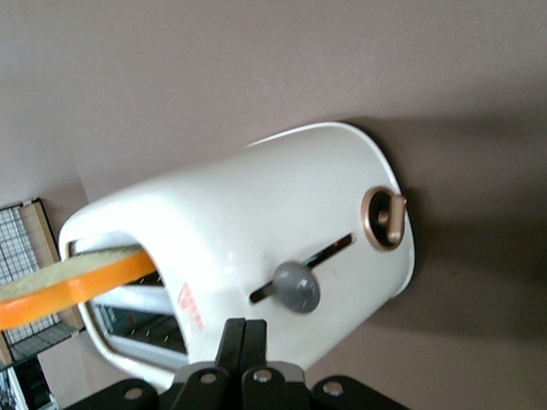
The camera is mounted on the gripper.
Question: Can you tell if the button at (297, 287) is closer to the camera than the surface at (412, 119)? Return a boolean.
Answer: True

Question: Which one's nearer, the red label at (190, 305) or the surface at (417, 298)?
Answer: The red label at (190, 305).

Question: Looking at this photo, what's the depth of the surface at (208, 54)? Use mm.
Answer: 382mm.

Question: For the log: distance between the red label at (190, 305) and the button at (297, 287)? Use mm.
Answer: 52mm.

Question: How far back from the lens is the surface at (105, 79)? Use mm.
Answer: 531mm.

